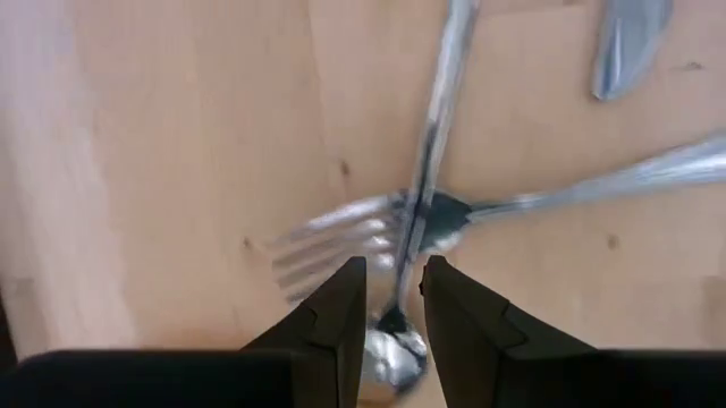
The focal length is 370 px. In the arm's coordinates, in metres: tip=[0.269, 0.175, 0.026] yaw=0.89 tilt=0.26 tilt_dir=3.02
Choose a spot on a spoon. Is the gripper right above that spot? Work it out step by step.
Spoon: at (437, 125)
Spot straight below the gripper: (404, 250)
Offset right in the image ≈ 0.011 m
Offset up in the image ≈ 0.045 m
Image right, in the arm's axes = (cos(yaw), sin(yaw)) = (cos(0.89), sin(0.89)) = (0.629, 0.777)
Image up, in the arm's axes = (-sin(yaw), cos(yaw)) = (-0.777, 0.629)
Move = offset right × image right + offset up × image up = 0.011 × (0.629, 0.777) + 0.045 × (-0.777, 0.629) = (-0.028, 0.037) m
Target = tip + move = (0.269, 0.175) + (-0.028, 0.037) = (0.241, 0.212) m
Length of the move = √((-0.028)² + 0.037²) = 0.046 m
Lined up (within 0.02 m)? 0.046 ≥ 0.02, so no
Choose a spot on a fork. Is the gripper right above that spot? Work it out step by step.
Fork: at (329, 245)
Spot straight below the gripper: (404, 250)
Offset right in the image ≈ -0.029 m
Offset up in the image ≈ 0.001 m
Image right, in the arm's axes = (cos(yaw), sin(yaw)) = (cos(0.89), sin(0.89)) = (0.629, 0.777)
Image up, in the arm's axes = (-sin(yaw), cos(yaw)) = (-0.777, 0.629)
Move = offset right × image right + offset up × image up = -0.029 × (0.629, 0.777) + 0.001 × (-0.777, 0.629) = (-0.019, -0.022) m
Target = tip + move = (0.269, 0.175) + (-0.019, -0.022) = (0.250, 0.153) m
Length of the move = √((-0.019)² + (-0.022)²) = 0.029 m
Lined up (within 0.02 m)? 0.029 ≥ 0.02, so no
